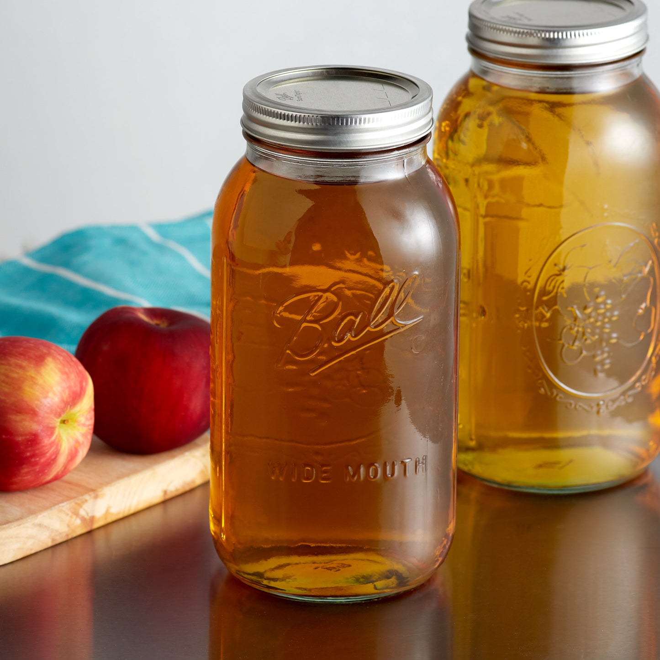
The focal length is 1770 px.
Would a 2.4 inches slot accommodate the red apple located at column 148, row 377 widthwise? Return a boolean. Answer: False
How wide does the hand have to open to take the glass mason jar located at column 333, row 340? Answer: About 4.5 inches
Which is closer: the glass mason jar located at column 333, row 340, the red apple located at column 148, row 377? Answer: The glass mason jar
